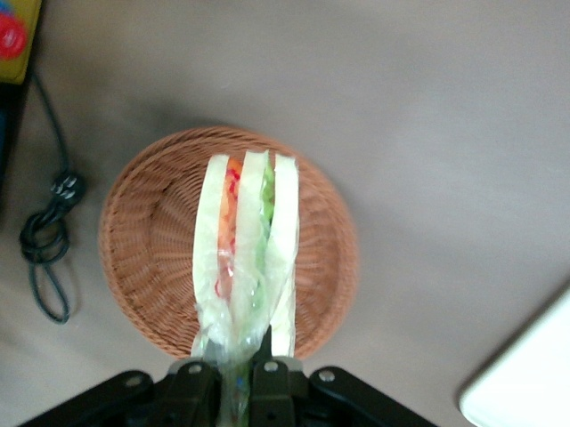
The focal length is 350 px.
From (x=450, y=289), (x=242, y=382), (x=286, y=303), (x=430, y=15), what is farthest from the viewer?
(x=450, y=289)

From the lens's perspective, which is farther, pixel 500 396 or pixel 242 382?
pixel 500 396

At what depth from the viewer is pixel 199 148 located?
1.206 ft

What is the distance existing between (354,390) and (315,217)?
296 millimetres

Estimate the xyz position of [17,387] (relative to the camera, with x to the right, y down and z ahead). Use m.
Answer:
(-0.425, 0.267, 0.543)

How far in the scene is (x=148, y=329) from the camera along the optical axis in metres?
0.421

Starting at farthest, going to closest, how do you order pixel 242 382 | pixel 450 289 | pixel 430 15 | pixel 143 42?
pixel 450 289 → pixel 143 42 → pixel 430 15 → pixel 242 382

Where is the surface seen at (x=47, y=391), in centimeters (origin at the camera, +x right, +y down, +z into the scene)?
(-37.6, 27.3, 53.9)

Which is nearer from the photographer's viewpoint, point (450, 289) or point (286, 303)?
point (286, 303)

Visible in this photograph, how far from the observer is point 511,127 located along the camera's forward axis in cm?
36.5

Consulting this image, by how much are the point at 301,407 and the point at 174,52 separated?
1.284 ft

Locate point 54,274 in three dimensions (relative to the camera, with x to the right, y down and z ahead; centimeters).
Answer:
(-32.5, 7.9, 48.0)

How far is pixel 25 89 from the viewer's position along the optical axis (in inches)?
16.25

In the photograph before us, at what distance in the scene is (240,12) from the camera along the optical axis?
0.366 metres

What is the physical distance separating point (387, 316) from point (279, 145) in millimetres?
258

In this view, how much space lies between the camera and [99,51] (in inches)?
15.43

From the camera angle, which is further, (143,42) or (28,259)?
(28,259)

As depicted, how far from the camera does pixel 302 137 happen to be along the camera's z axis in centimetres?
39.1

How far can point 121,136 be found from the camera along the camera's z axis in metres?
0.415

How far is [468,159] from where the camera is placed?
14.89 inches

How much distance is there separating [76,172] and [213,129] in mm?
208

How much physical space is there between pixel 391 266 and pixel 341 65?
0.239 m

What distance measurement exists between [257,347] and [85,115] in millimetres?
405
